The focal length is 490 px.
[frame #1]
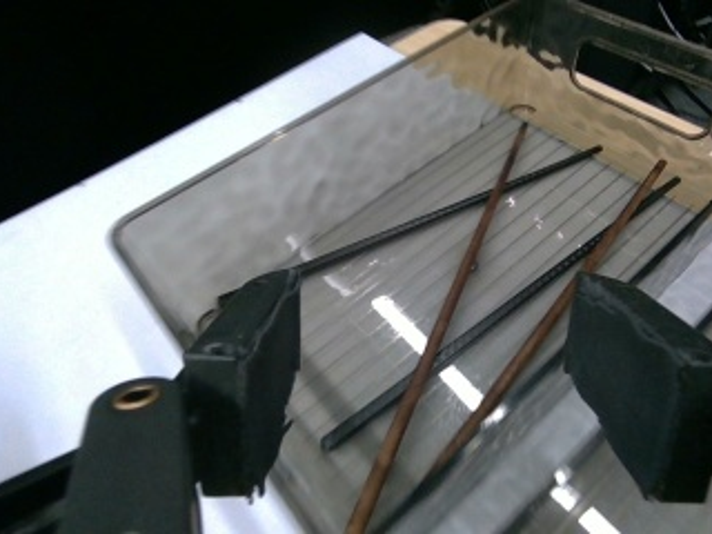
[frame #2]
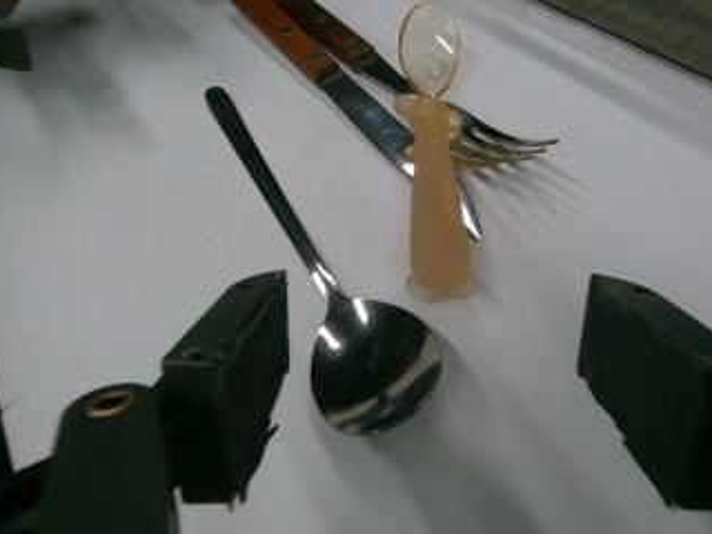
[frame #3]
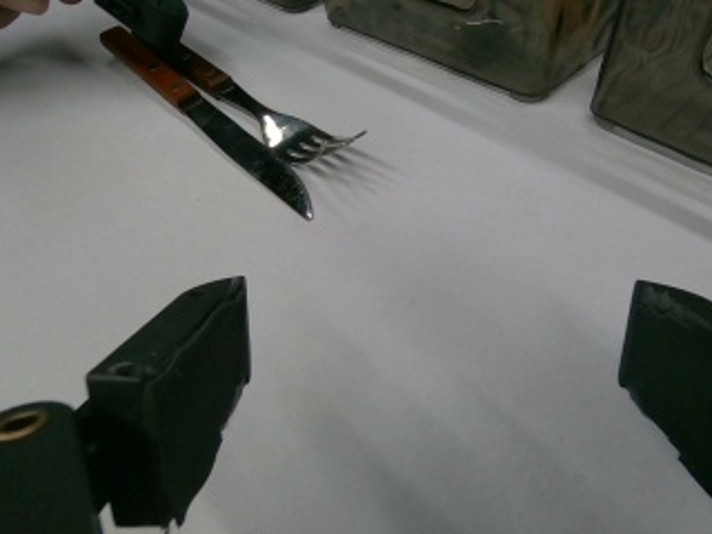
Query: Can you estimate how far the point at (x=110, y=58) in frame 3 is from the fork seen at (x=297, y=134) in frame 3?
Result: 159 mm
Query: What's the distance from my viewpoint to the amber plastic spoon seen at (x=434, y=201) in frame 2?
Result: 148 mm
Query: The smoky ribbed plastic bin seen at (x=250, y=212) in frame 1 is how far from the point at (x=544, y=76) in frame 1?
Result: 201 mm
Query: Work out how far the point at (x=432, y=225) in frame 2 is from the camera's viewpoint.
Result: 143 mm
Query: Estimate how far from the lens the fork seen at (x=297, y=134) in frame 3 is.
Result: 218 mm
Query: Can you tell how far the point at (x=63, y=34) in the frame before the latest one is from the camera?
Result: 294 mm
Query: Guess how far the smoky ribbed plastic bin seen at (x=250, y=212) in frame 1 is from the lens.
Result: 239 mm
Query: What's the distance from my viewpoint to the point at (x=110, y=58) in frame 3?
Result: 298 mm
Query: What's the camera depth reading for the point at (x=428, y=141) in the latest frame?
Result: 205 mm
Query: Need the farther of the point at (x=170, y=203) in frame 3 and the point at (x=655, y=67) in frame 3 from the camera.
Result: The point at (x=170, y=203) in frame 3
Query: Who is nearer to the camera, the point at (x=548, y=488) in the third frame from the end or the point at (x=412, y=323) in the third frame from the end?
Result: The point at (x=548, y=488) in the third frame from the end
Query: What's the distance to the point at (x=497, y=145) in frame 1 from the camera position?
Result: 302 mm
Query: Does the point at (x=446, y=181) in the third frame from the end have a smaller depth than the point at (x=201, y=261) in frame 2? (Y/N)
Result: N
